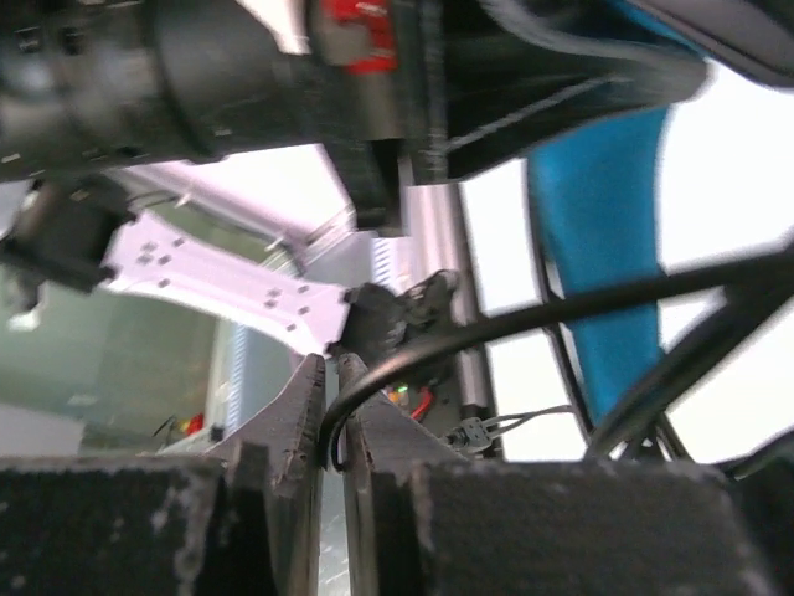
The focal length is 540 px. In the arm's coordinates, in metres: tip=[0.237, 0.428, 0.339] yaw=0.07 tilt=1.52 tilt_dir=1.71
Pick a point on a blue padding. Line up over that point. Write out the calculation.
Blue padding: pixel (593, 168)
Where the gripper would land: (748, 522)
Offset right in the picture: about 0.068 m (measured in the arm's xy plane; from this camera angle, the point appears left of the landing spot)
Offset up in the picture: about 0.055 m
Picture right, in the arm's axes = (cos(yaw), sin(yaw)) = (cos(0.07), sin(0.07)) = (0.998, 0.070)
Picture up, in the arm's axes = (-sin(yaw), cos(yaw)) = (-0.070, 0.998)
Move = offset right * picture right + offset up * picture up = 0.068 * (0.998, 0.070) + 0.055 * (-0.070, 0.998) = (0.064, 0.060) m
Goal = tip + move = (0.237, 0.428) + (0.064, 0.060) = (0.301, 0.488) m
Distance to move = sqrt(0.064^2 + 0.060^2) = 0.088 m
Lined up before the move (within 0.02 m)? 0.088 >= 0.02, so no
